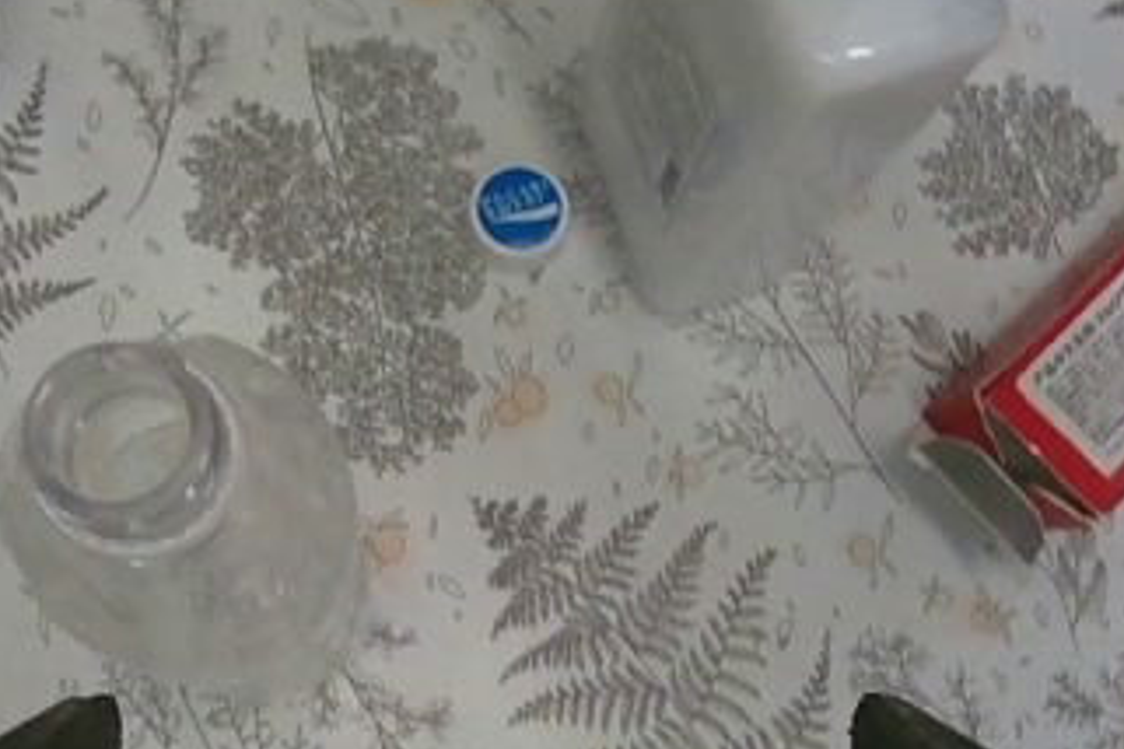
How broad is the blue bottle cap at column 519, row 208? -> 1 in
Compute the norm of the vector from the red box at column 1066, row 414 to the blue bottle cap at column 519, row 208. -> 6 in
